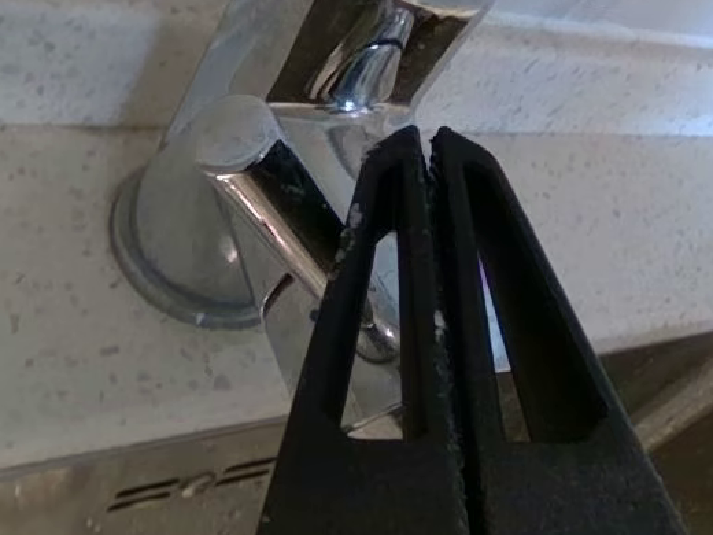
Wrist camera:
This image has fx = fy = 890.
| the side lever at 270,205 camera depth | 15.1cm |
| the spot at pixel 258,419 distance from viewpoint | 26.5cm |
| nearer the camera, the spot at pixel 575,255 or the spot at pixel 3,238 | the spot at pixel 3,238 |
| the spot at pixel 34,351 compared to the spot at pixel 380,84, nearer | the spot at pixel 380,84 |
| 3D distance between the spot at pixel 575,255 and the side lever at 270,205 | 24.2cm |
